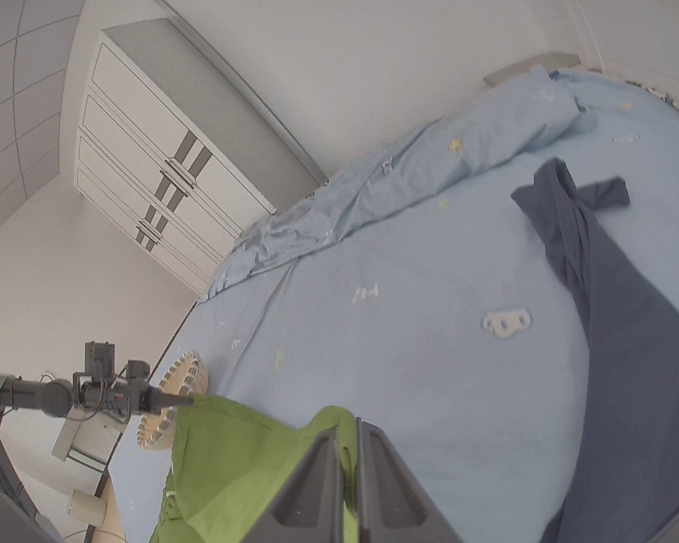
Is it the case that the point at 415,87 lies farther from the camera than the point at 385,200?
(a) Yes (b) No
a
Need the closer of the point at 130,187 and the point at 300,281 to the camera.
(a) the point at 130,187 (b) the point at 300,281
b
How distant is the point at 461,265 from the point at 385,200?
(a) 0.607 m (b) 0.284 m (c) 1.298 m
b
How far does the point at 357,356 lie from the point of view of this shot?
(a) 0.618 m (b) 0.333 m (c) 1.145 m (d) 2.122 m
b
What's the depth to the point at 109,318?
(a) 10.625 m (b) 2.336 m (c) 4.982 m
b
